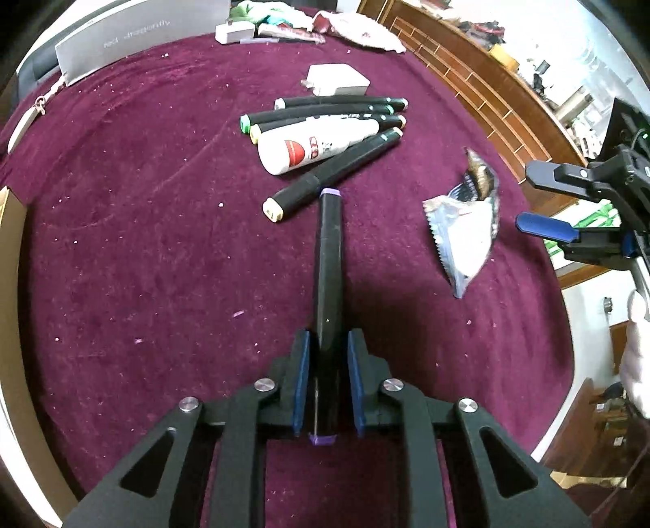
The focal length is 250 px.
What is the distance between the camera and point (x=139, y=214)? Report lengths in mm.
127 millimeters
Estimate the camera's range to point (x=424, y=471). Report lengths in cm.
4.3 centimeters
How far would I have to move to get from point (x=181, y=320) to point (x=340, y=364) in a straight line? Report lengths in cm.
8.9 centimeters
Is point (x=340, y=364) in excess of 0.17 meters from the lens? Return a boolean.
False
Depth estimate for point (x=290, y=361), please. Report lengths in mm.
92 millimeters
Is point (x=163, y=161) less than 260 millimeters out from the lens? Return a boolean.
True
